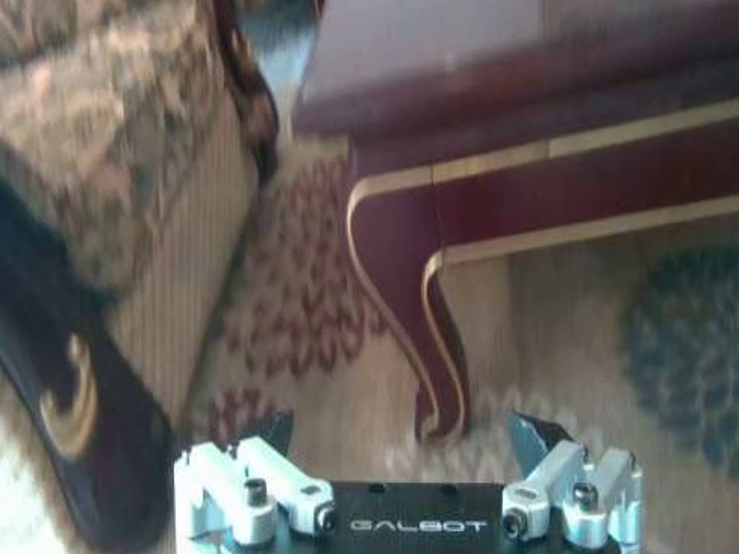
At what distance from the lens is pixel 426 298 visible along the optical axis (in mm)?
646

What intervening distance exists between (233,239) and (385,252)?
69.5 centimetres

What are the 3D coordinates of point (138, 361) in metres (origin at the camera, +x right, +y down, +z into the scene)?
(-0.389, 0.106, 0.838)

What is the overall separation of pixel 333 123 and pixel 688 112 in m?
0.342

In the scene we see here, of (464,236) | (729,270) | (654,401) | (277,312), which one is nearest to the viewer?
(464,236)

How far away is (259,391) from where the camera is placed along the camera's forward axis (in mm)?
997

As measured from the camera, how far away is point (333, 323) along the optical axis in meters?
1.051

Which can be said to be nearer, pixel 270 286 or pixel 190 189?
pixel 190 189

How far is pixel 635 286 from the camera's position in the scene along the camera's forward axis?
2.957 ft

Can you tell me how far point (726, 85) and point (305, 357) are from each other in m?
0.785

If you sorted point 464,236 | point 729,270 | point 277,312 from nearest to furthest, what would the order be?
point 464,236 → point 729,270 → point 277,312

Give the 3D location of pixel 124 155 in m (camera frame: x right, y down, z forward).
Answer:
(-0.381, -0.143, 0.771)

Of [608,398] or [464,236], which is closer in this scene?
[464,236]

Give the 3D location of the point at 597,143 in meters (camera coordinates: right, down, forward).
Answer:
(0.233, -0.103, 0.494)

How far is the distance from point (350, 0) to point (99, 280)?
502 millimetres

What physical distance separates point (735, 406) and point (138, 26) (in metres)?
1.152

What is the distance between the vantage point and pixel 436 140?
513 mm

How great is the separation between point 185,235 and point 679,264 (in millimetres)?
949

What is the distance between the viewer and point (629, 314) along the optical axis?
0.870 metres

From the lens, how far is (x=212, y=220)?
1092mm

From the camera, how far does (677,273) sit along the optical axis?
894mm

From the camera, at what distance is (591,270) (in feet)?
3.113

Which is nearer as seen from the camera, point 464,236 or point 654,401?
point 464,236
